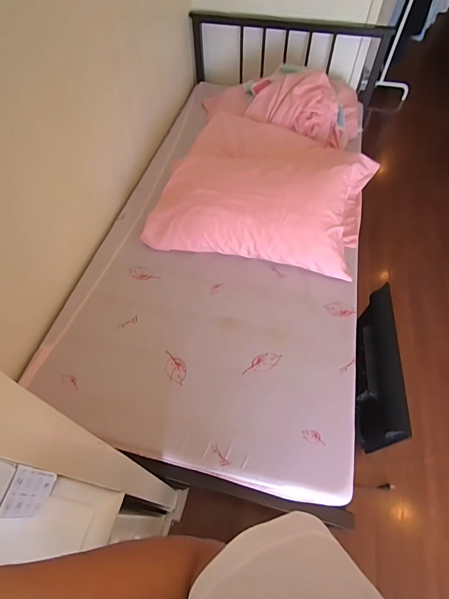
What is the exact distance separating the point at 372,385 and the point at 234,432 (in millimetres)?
545

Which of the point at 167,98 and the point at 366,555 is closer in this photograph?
the point at 366,555

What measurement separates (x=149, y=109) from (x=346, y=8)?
3.322 feet

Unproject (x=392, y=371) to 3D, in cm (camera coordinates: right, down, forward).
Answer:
(53.8, 23.0, 106.7)

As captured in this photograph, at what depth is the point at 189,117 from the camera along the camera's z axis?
1625 millimetres

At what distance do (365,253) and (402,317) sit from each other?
1.275 feet

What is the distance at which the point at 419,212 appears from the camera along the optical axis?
6.248 ft

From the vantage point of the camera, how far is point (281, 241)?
107.9 centimetres

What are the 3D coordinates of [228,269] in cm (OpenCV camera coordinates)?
(1.3, -10.5, 115.1)

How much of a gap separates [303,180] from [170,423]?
0.882 m

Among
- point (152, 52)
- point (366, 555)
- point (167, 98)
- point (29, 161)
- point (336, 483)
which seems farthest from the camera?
point (167, 98)

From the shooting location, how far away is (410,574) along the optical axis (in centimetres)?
104.4

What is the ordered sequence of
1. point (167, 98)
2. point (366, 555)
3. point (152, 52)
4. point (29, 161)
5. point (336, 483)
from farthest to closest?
point (167, 98) → point (152, 52) → point (366, 555) → point (29, 161) → point (336, 483)

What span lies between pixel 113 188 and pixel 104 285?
38.5 cm

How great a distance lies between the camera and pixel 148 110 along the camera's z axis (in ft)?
4.528

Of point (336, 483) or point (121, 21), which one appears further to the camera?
point (121, 21)

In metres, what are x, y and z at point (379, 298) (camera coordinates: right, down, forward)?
(0.578, -0.005, 1.236)

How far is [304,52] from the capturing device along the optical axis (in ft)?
5.379

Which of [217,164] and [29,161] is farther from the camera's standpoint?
[217,164]

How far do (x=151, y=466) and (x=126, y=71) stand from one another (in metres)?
1.272

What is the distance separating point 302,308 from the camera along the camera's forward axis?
106.8 cm

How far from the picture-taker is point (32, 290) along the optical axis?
100.6cm

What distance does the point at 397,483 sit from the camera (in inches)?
48.16
